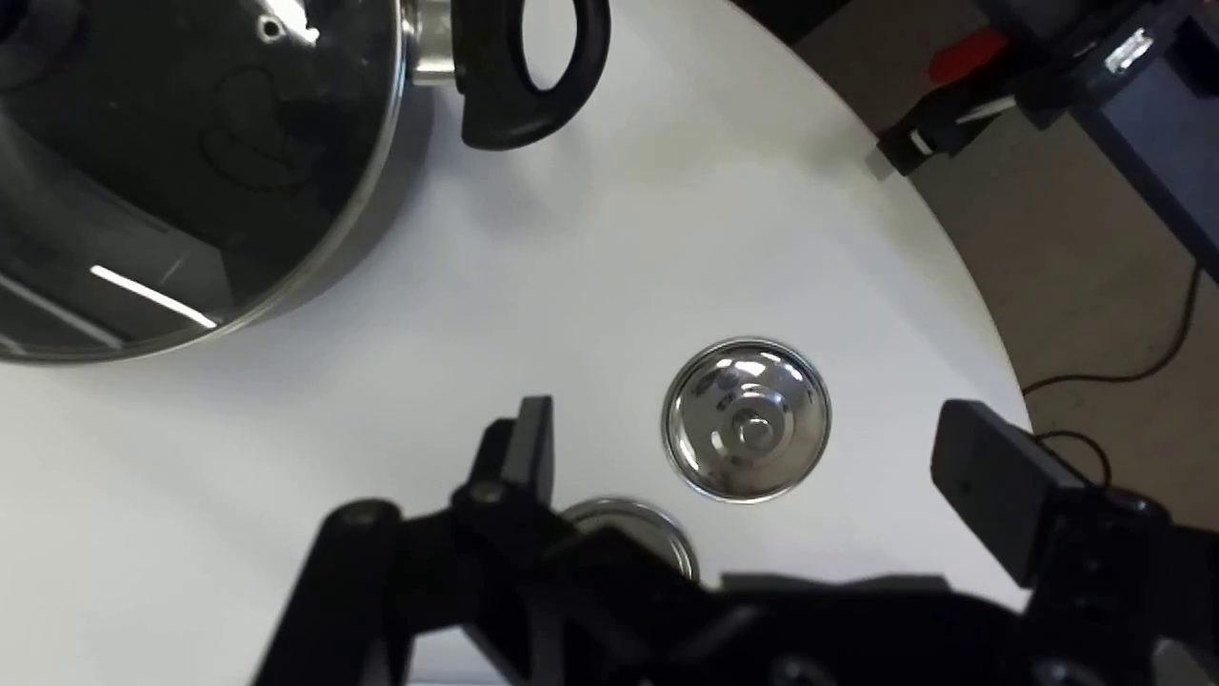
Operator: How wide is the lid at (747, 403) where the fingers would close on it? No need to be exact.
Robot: Approximately 94 mm.
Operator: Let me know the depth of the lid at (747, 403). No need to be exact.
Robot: Approximately 385 mm.
